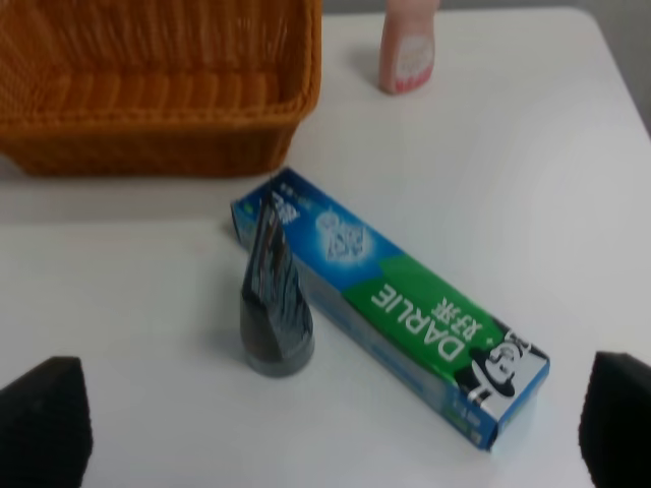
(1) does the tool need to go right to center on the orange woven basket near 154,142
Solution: no
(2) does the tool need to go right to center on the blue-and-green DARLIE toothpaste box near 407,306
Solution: yes
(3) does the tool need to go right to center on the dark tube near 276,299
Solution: no
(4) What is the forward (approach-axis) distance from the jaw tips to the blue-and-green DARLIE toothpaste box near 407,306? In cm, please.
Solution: around 24.9 cm
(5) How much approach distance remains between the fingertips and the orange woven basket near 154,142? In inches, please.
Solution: around 14.4 in
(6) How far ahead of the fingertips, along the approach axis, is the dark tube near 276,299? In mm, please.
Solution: around 209 mm
